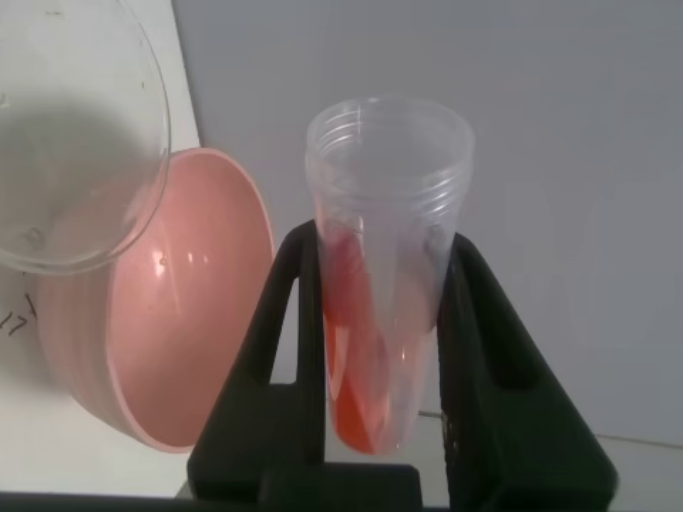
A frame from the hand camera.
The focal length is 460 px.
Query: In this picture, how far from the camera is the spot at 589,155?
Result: Approx. 27.8 centimetres.
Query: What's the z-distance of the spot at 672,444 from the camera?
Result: Approx. 35.2 centimetres.
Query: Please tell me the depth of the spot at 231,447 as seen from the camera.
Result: Approx. 6.8 centimetres.
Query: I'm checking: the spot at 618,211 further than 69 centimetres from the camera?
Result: No.
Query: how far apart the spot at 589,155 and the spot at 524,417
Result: Approx. 25.4 centimetres.
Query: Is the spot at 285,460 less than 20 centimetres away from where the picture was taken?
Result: Yes.
